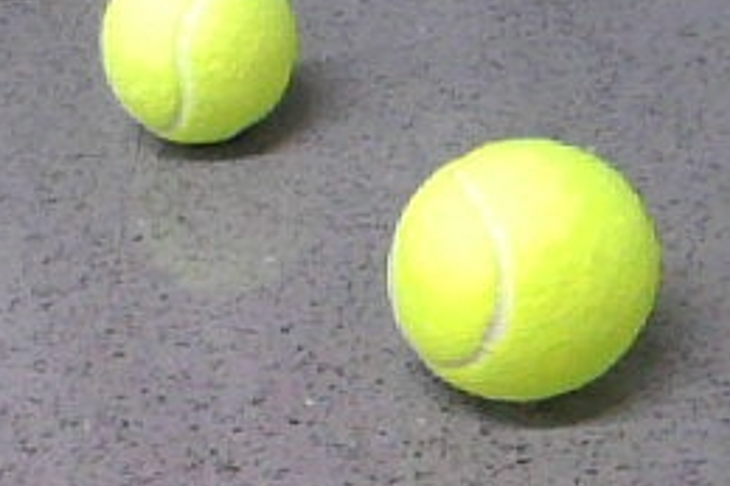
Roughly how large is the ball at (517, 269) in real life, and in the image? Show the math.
True span: about 6.7 cm
Edges: (388, 269), (661, 269)
Apparent span = 661 - 388 = 273 px
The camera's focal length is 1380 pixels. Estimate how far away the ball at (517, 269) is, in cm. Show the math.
Depth = focal length * true span / apparent span = 1380 * 6.7 / 273 = 33.9 cm
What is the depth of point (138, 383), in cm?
39.8
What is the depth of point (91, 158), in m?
0.504
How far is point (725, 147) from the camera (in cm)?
44.8
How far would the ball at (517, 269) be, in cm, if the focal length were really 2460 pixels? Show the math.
Depth = focal length * true span / apparent span = 2460 * 6.7 / 273 = 60.4 cm
